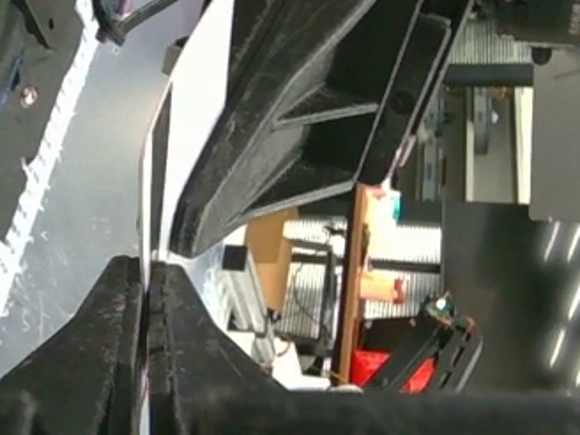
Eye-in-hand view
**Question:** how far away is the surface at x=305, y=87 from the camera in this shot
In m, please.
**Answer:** 0.184 meters

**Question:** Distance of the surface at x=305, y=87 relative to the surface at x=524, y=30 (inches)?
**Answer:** 4.8 inches

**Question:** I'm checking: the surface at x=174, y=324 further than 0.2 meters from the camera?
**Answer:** No

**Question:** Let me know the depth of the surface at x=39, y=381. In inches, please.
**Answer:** 3.2 inches

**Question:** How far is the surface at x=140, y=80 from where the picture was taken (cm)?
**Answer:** 53.7 centimeters

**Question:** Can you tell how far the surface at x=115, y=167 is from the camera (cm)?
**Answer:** 50.0 centimeters

